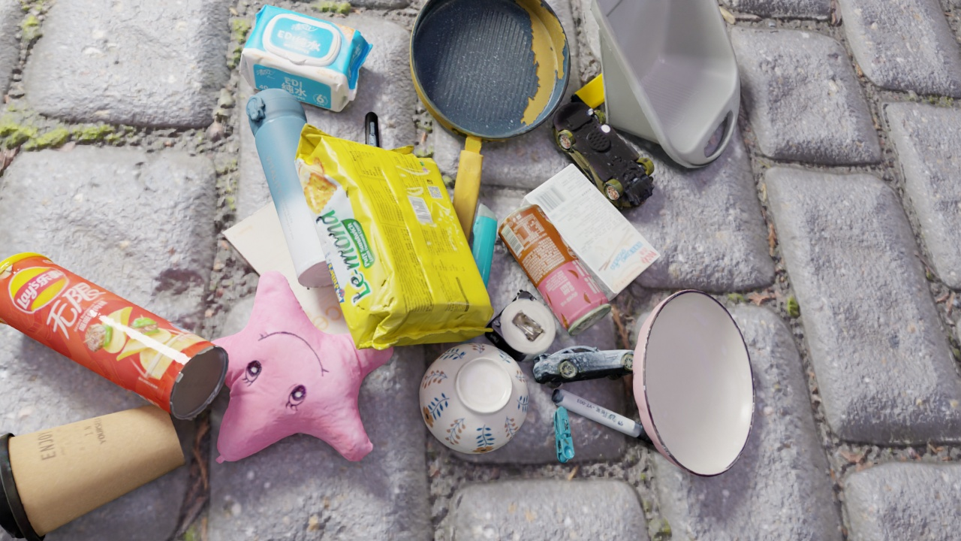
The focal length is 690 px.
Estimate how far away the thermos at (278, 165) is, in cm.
72.7
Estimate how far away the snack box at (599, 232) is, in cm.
81.4
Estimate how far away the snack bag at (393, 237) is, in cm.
69.1
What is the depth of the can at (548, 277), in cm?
75.9
